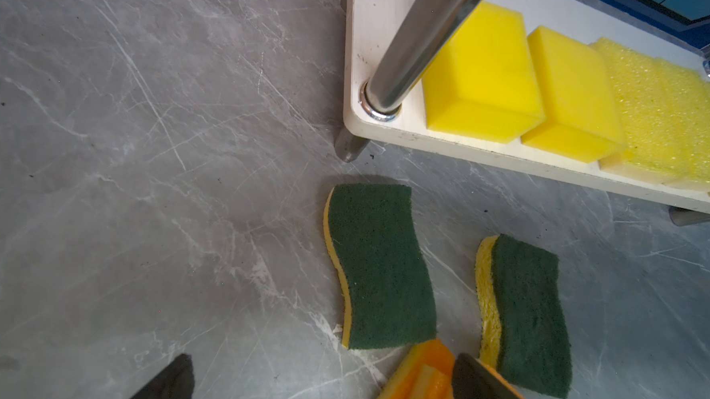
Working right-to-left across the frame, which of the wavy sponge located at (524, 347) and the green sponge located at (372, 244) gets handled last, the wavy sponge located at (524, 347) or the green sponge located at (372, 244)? the green sponge
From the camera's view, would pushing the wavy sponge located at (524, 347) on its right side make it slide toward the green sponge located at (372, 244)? yes
